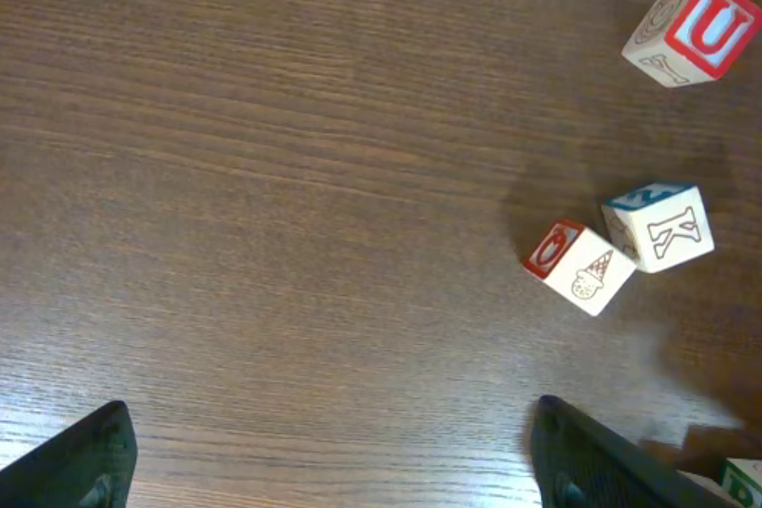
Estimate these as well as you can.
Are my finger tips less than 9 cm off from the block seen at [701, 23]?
No.
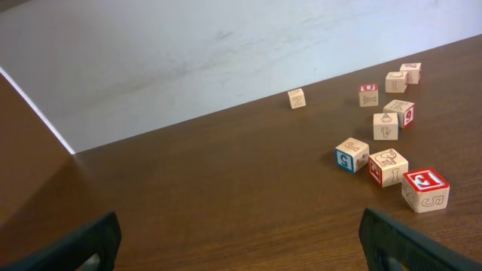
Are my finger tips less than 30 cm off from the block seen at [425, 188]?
Yes.
